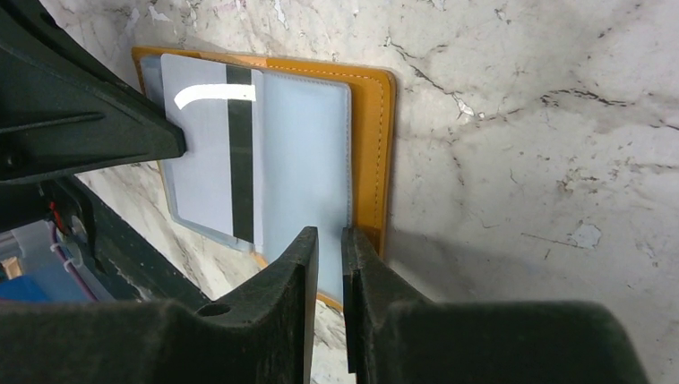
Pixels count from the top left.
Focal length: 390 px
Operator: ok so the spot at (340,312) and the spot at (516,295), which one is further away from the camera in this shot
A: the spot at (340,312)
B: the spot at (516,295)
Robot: A
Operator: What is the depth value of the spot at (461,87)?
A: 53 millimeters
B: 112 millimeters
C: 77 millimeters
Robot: B
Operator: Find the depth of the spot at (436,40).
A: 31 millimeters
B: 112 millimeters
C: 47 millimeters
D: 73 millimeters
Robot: B
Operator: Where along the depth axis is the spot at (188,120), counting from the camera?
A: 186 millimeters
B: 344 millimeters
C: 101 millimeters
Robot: A
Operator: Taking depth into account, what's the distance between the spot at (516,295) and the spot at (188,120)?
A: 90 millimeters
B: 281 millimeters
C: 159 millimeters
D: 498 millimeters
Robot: C
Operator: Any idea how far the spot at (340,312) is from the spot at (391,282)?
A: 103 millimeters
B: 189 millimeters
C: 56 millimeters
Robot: A
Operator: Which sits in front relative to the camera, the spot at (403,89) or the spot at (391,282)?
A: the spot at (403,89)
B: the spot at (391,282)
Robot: B
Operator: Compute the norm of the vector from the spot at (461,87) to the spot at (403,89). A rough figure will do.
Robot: 19 millimeters
